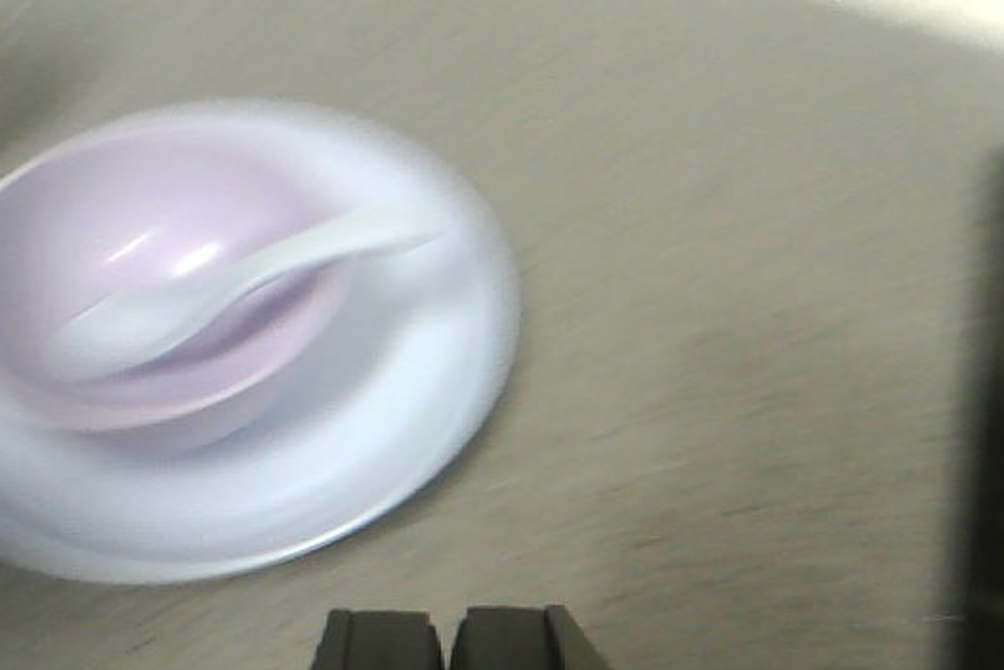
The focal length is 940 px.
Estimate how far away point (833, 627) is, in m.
0.33
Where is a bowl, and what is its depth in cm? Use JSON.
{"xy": [155, 199], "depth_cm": 38.0}
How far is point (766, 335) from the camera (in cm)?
41.2
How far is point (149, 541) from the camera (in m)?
0.32
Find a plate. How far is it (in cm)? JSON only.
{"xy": [405, 373], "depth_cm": 37.6}
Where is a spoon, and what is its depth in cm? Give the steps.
Position in the image: (134, 325)
Edge pixels: (49, 356), (432, 222)
Apparent size = √((432 − 49)² + (356 − 222)²) = 406 px
Actual size ≈ 15.6 cm
Distance from the camera = focal length × actual size / apparent size = 940 × 15.6 / 406 = 36.1 cm
